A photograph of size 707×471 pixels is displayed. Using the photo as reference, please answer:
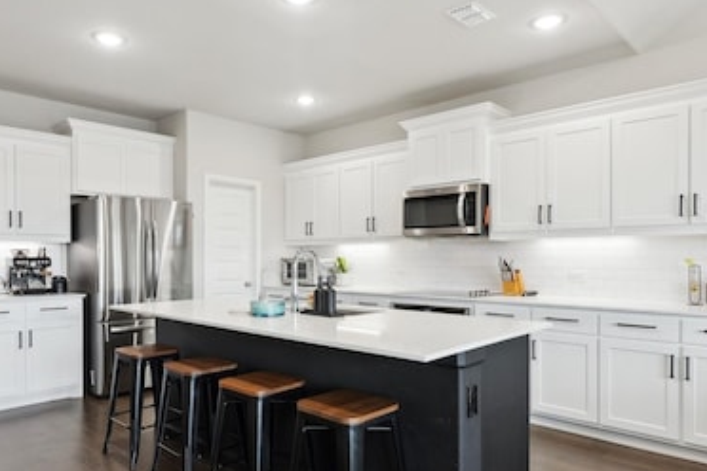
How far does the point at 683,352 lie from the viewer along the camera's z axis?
3.42 m

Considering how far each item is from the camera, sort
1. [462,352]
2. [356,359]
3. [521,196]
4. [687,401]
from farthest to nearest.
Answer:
[521,196]
[687,401]
[356,359]
[462,352]

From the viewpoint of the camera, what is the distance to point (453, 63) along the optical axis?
4451 millimetres

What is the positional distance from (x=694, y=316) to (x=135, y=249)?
435 centimetres

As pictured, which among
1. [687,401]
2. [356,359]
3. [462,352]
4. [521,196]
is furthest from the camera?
[521,196]

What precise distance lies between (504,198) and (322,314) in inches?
87.0

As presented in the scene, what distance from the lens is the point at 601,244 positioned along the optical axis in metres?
4.38

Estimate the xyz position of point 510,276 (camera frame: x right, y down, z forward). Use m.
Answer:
(1.32, 0.36, 4.71)

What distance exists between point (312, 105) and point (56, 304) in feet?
10.1

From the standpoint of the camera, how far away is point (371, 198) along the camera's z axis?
18.4 ft

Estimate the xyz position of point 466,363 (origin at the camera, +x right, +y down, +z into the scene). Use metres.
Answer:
(0.43, 0.51, 2.13)

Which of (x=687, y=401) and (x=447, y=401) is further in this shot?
(x=687, y=401)

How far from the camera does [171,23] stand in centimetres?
356

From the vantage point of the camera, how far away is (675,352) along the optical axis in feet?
11.3

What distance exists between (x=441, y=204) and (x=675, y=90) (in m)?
1.84

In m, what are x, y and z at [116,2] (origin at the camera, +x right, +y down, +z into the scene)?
(-1.44, -1.40, 3.25)

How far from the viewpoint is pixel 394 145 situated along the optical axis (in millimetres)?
5392

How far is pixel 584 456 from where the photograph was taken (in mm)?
3454

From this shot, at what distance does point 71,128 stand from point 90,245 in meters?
1.10

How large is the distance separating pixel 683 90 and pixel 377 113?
2.90 meters

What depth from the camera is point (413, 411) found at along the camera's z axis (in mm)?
2247

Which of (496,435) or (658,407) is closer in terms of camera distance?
(496,435)

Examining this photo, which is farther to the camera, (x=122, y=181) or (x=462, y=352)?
(x=122, y=181)
